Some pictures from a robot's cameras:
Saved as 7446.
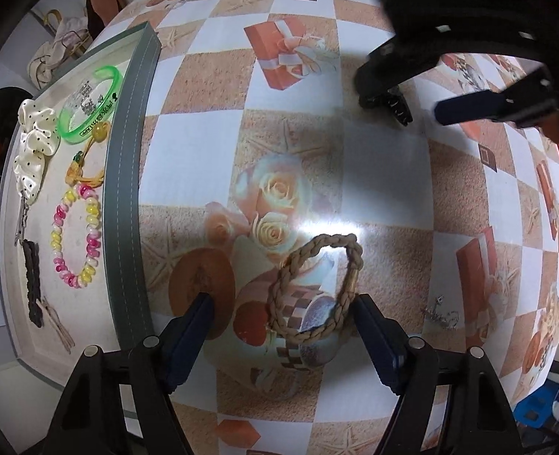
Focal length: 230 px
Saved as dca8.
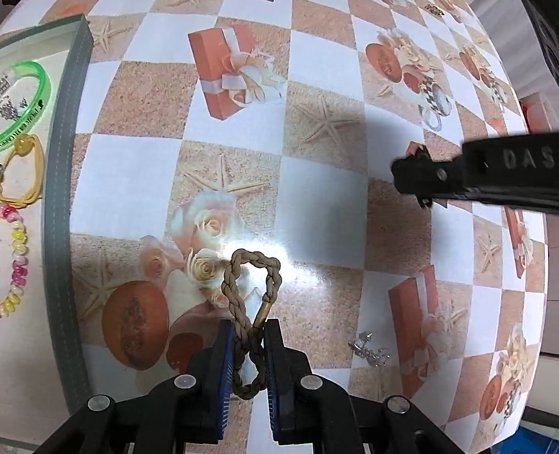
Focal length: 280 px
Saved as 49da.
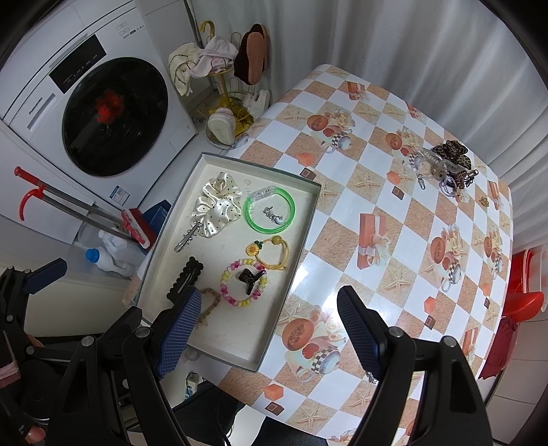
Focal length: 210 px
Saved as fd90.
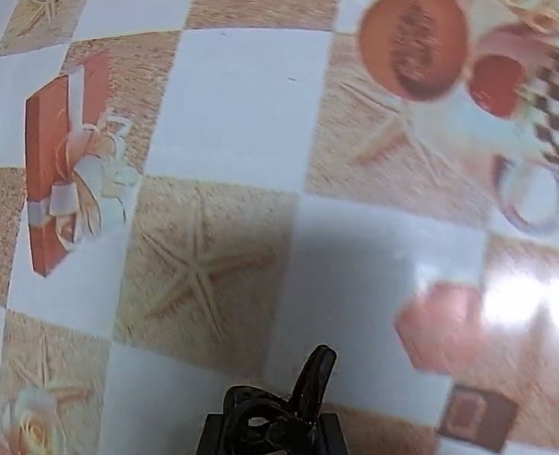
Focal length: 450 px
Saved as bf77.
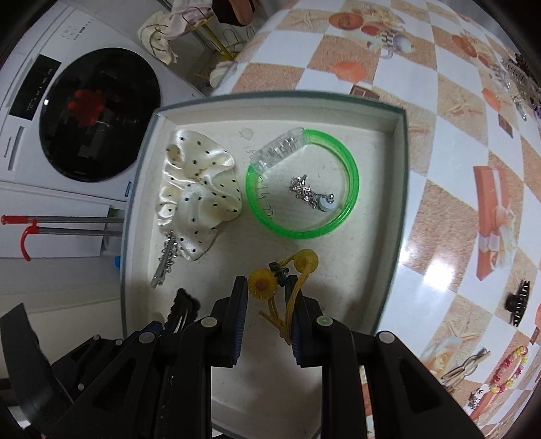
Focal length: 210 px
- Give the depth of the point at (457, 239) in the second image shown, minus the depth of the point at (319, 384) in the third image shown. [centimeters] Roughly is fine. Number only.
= -5
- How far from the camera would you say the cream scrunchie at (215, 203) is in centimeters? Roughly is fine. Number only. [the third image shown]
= 31
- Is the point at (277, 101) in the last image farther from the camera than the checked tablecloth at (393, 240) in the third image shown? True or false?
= False.
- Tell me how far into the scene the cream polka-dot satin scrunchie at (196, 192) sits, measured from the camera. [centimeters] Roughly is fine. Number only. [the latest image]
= 13
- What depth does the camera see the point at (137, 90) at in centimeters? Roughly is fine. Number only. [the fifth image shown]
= 52
